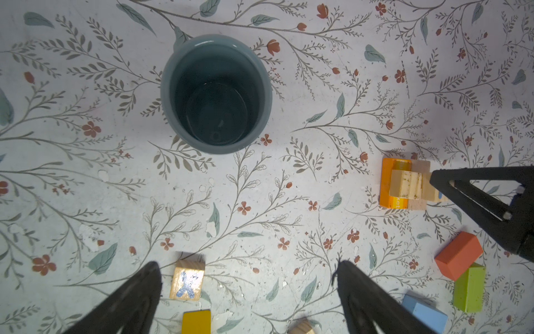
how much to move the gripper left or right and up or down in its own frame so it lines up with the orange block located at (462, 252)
Right: 29.0 cm / down: 12.6 cm.
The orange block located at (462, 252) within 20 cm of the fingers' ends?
No.
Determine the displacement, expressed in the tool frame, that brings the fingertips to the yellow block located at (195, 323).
Left: 5.7 cm / down: 14.2 cm / forward: 4.8 cm.
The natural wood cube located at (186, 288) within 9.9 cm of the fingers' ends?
No.
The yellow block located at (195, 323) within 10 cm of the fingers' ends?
No.
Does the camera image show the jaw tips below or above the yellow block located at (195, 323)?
Above.
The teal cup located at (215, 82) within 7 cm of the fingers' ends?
No.
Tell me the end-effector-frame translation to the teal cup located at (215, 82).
Left: 3.4 cm / up: 7.2 cm / forward: 14.6 cm.
